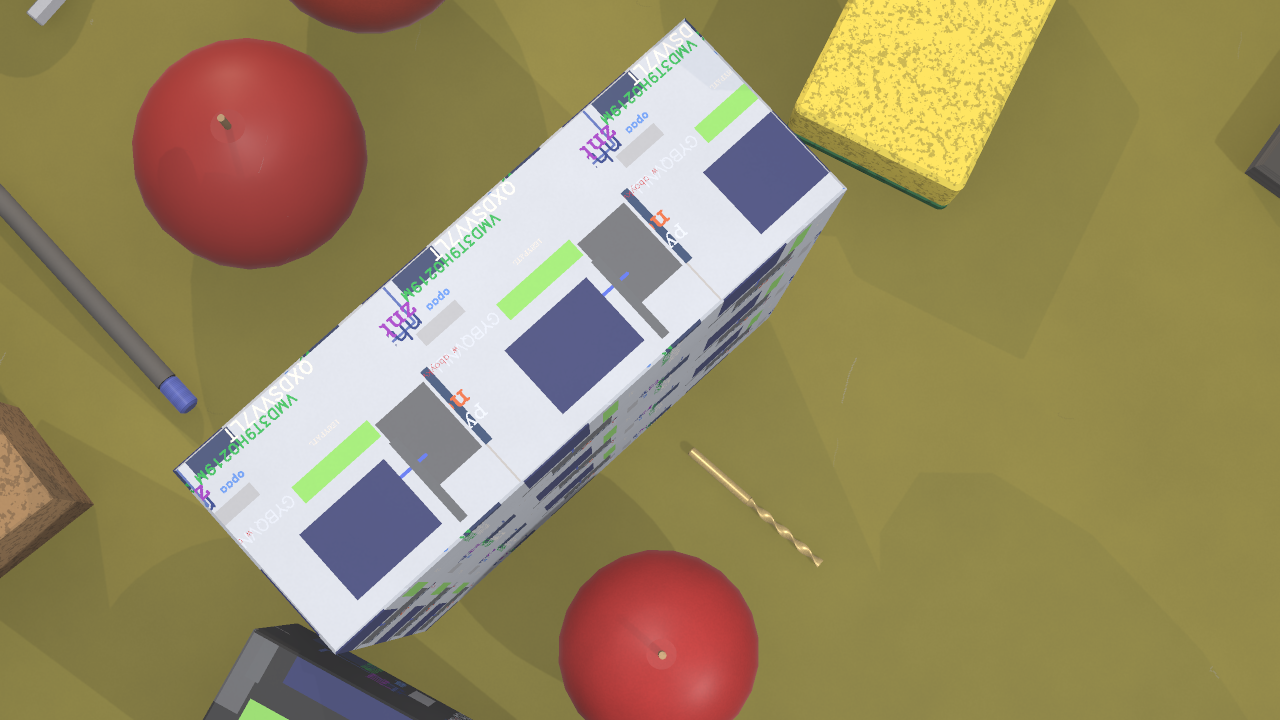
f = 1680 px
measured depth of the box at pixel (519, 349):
16.5 inches
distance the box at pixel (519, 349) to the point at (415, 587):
2.6 inches
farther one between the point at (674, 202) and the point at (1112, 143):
the point at (1112, 143)
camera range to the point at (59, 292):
24.8 inches
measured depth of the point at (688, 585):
22.2 inches
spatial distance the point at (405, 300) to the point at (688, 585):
7.3 inches
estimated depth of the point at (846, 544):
24.5 inches
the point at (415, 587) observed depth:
16.7 inches
